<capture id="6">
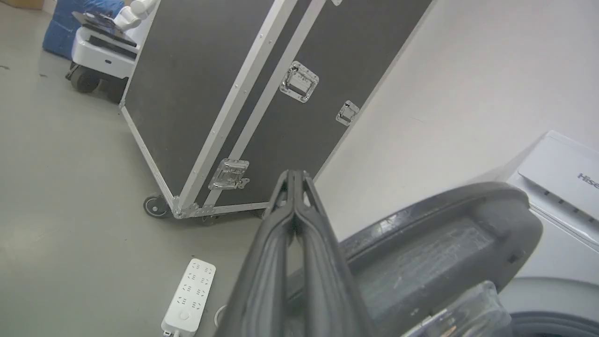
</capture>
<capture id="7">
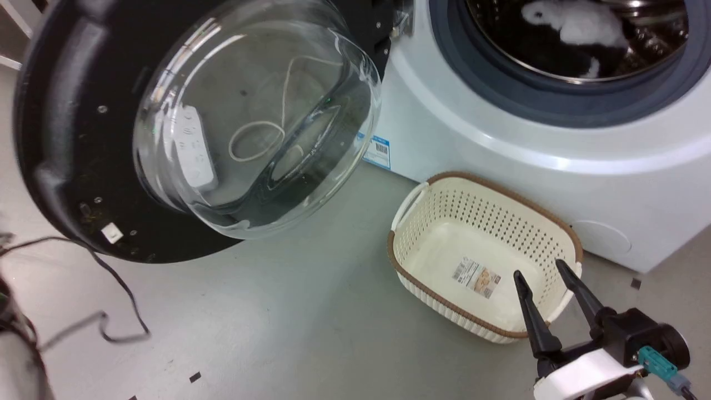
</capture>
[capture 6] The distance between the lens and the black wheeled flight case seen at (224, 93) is 27.7 inches.
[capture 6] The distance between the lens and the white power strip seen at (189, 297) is 27.1 inches.
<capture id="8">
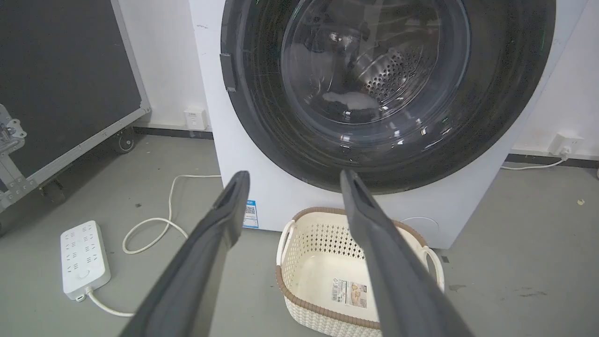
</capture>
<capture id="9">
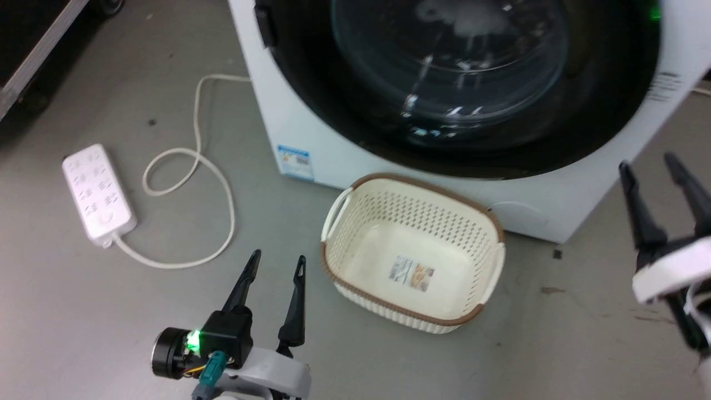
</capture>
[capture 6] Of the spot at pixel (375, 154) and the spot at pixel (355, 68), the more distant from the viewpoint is the spot at pixel (375, 154).
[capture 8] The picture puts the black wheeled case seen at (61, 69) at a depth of 27.6 inches.
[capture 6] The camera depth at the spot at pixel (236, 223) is 45.8 inches.
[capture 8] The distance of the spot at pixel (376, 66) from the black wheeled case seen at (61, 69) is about 38.3 inches.
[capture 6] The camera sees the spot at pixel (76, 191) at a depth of 32.7 inches.
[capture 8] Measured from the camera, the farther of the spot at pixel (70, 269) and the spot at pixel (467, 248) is the spot at pixel (467, 248).
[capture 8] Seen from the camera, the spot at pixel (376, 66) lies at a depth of 16.6 inches.
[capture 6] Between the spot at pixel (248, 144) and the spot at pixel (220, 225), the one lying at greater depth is the spot at pixel (220, 225).
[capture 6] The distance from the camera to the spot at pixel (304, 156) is 41.1 inches.
